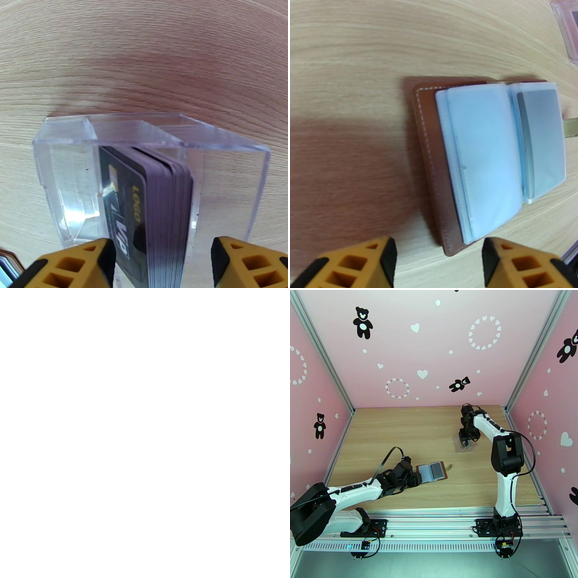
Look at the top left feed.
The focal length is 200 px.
- Which is at a greater distance from the camera, the credit cards at <154, 204> or the spot at <68, 73>?
- The spot at <68, 73>
- Which is at a greater distance from the camera, the spot at <238, 125> or the spot at <176, 8>?
- The spot at <238, 125>
- What depth would a depth sensor at the camera report for the spot at <34, 61>?
- Around 11.2 cm
